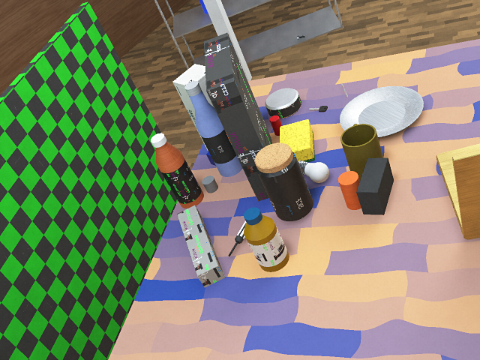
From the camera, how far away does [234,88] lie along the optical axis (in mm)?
1036

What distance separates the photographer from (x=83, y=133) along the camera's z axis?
148.6cm

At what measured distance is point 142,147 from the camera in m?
1.727

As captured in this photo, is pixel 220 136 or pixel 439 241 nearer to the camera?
pixel 439 241

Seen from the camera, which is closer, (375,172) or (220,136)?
(375,172)

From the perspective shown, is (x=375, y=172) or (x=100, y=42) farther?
(x=100, y=42)

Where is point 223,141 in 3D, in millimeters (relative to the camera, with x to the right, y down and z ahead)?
(-36, -83, 1246)

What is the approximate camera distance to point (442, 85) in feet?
4.177

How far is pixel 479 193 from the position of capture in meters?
0.857

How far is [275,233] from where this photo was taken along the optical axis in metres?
1.008

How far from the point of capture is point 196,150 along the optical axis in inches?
106.54

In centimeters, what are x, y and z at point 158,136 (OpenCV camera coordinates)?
(-16.6, -8.8, 118.6)

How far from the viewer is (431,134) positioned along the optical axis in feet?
3.830

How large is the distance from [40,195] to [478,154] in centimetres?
95.0

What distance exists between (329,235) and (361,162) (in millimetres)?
156

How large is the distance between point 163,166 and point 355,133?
0.393 meters

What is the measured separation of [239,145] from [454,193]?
0.399m
